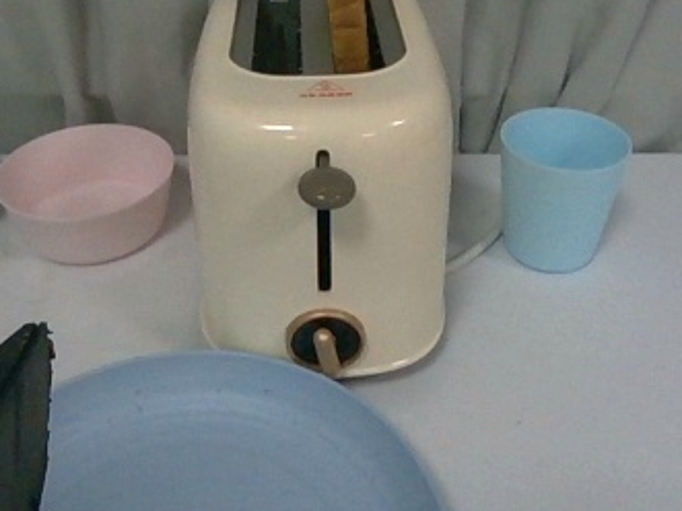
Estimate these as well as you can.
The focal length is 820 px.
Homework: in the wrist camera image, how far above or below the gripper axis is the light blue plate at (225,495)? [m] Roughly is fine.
down: 0.25

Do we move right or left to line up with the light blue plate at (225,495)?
left

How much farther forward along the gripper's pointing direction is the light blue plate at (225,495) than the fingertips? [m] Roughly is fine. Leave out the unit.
0.16

